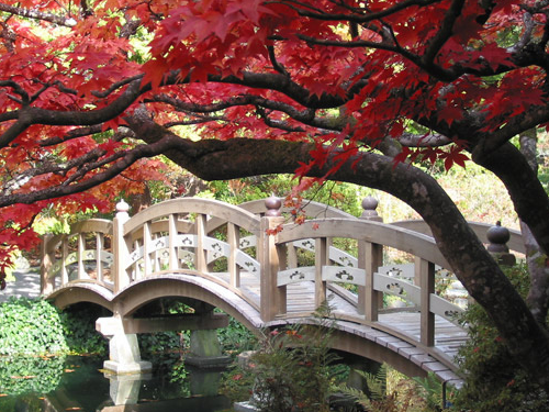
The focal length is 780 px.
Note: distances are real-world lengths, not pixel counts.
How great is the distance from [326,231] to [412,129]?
168cm

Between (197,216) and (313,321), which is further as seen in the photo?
(197,216)

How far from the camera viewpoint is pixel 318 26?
2750mm

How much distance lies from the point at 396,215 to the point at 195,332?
15.2 feet

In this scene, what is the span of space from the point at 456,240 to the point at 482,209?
12.4 metres

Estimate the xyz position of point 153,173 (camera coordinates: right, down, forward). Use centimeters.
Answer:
(-165, -45, 1052)

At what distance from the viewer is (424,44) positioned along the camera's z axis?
303 cm

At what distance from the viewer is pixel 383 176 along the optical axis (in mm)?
3790

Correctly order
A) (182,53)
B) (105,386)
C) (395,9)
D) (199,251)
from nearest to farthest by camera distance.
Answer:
1. (395,9)
2. (182,53)
3. (199,251)
4. (105,386)

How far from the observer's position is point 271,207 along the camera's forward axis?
8.52 meters

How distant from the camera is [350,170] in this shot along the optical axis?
3.86 m

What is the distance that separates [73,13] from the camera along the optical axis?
5.93m

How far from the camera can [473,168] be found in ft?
51.3

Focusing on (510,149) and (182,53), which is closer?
(182,53)

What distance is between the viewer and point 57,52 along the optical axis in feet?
18.3

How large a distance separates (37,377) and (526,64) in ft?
38.0

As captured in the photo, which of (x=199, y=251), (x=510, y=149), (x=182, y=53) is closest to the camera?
(x=182, y=53)

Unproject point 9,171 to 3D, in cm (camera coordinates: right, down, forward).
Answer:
(-212, -27, 620)

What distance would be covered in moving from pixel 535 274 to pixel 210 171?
5.84 feet

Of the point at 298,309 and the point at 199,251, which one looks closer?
the point at 298,309

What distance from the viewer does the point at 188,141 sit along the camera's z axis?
13.6 ft

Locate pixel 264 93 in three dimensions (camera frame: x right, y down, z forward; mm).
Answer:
(-61, -650, 4504)

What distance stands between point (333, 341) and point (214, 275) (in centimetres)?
318
